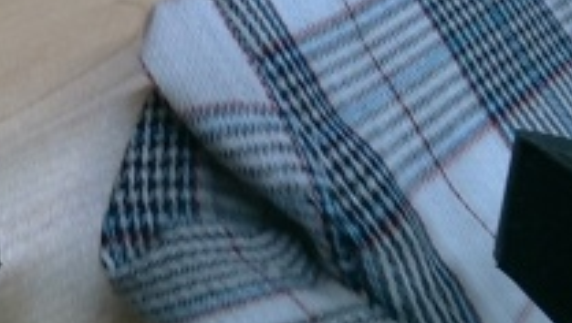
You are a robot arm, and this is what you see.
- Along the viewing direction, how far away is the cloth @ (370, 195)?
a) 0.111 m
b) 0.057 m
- a
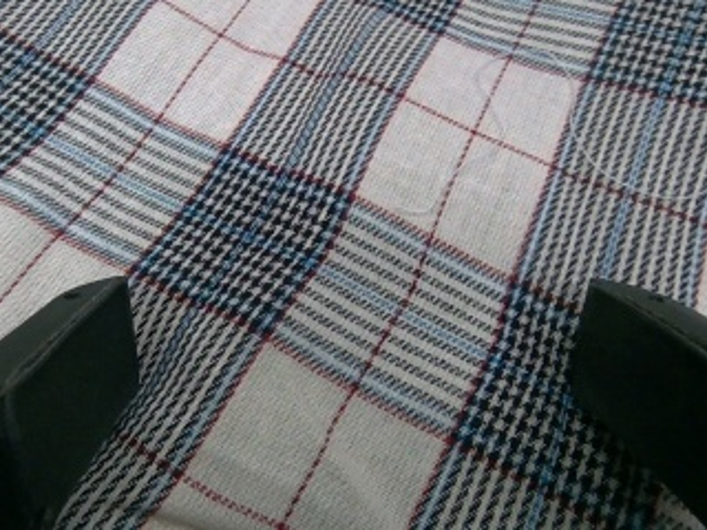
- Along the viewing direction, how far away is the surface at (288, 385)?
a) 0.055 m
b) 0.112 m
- b
